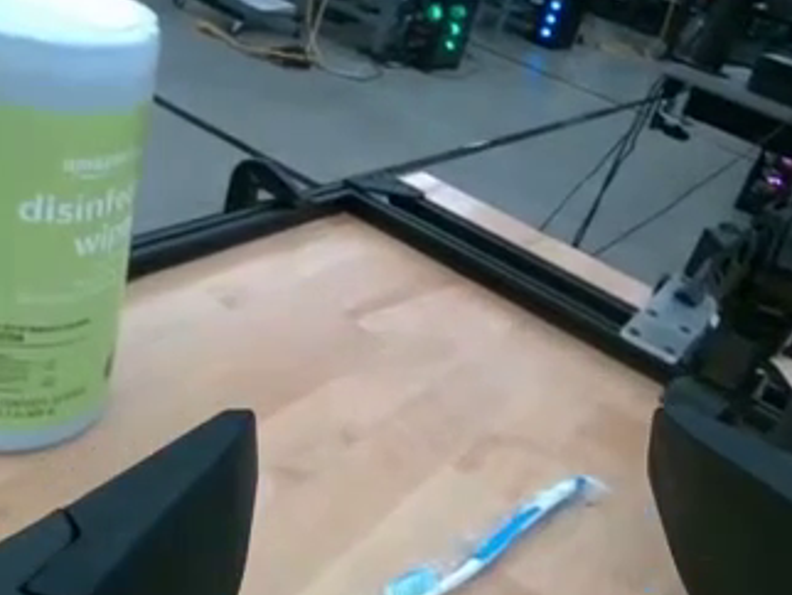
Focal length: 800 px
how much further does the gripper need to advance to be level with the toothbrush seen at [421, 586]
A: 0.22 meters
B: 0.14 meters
A
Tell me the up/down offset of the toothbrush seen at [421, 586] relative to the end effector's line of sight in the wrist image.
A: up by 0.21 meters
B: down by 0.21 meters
B
